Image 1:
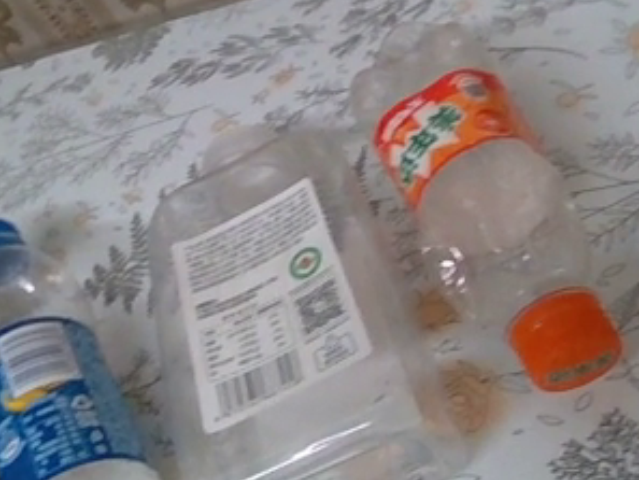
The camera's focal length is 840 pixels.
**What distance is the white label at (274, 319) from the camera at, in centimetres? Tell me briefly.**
Roughly 28.5 centimeters from the viewpoint.

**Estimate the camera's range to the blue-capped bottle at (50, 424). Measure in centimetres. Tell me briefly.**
Close to 29.0 centimeters.

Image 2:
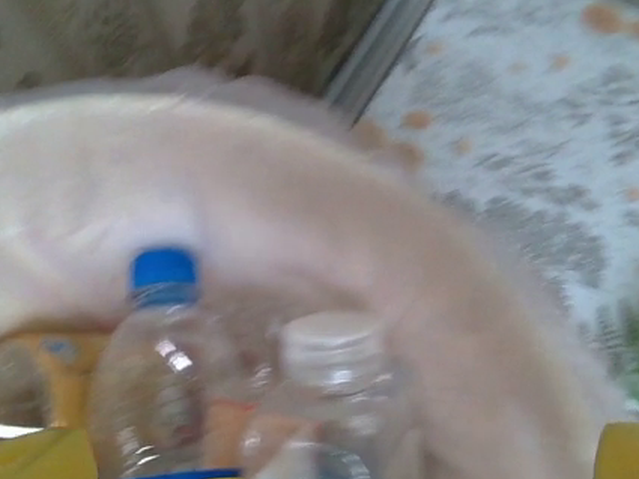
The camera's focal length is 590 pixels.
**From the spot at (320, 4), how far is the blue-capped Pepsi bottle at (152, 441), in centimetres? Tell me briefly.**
Around 39.3 centimeters, point to point.

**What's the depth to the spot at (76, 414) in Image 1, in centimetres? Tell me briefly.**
Depth: 29.6 centimeters.

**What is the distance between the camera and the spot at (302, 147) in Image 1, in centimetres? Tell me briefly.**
Its depth is about 32.6 centimeters.

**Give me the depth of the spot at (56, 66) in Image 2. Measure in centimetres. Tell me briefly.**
Estimated at 27.2 centimeters.

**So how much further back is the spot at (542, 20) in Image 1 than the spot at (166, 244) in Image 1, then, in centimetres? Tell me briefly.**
Around 6.3 centimeters deeper.

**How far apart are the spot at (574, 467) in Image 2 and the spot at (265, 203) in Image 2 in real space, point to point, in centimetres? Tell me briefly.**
It comes to 13.4 centimeters.

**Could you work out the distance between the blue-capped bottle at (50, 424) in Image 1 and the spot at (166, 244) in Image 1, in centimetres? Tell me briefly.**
roughly 7.8 centimeters

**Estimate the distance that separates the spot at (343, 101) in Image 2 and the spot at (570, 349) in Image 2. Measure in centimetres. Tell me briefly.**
~43.2 centimeters

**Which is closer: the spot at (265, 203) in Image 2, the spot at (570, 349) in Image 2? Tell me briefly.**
I'd say the spot at (570, 349) in Image 2.

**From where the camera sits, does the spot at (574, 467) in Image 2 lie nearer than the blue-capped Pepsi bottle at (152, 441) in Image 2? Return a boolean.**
True

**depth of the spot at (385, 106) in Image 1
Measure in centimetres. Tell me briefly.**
Somewhere near 31.7 centimeters.

